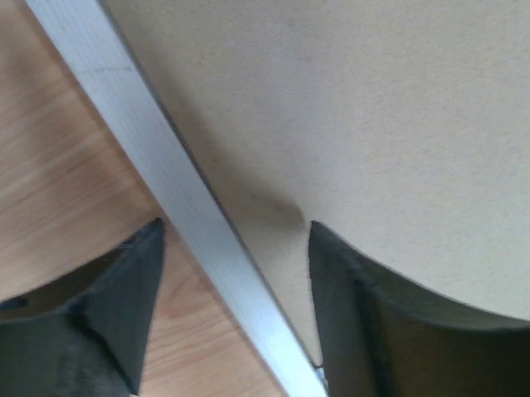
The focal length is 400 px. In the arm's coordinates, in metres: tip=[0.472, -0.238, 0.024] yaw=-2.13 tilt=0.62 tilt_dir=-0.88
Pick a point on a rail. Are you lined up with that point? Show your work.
Rail: at (145, 124)
Where the gripper would land if lowered vertically: (231, 223)
Offset right in the picture ≈ -0.030 m
Offset up in the picture ≈ 0.040 m
Picture right, in the arm's axes = (cos(yaw), sin(yaw)) = (cos(-2.13), sin(-2.13)) = (-0.531, -0.848)
Picture up, in the arm's axes = (-sin(yaw), cos(yaw)) = (0.848, -0.531)
Move = offset right * picture right + offset up * picture up = -0.030 * (-0.531, -0.848) + 0.040 * (0.848, -0.531) = (0.050, 0.004) m
Target = tip + move = (0.472, -0.238) + (0.050, 0.004) = (0.522, -0.234) m
Length of the move = sqrt(0.050^2 + 0.004^2) = 0.050 m
Lined up (within 0.02 m)? 0.050 >= 0.02, so no
